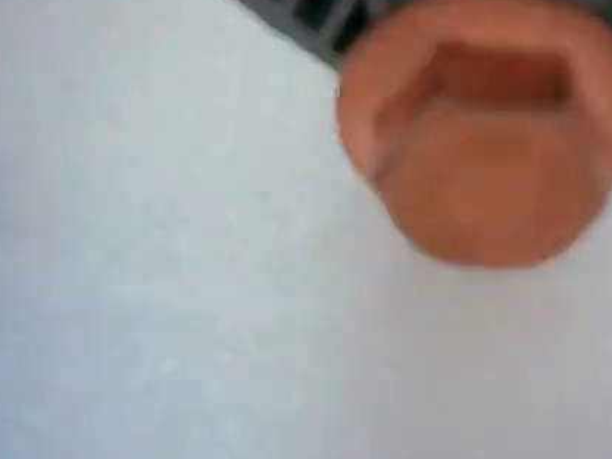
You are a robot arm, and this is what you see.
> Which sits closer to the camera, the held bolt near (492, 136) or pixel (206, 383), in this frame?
The held bolt near (492, 136), I think.
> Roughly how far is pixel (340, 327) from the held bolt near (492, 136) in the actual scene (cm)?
Best guess: 9.3cm.
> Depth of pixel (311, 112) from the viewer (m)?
The camera is 0.111m from pixel (311, 112).
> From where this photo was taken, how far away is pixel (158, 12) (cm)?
Looks like 10.2cm.
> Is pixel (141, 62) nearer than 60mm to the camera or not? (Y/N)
N
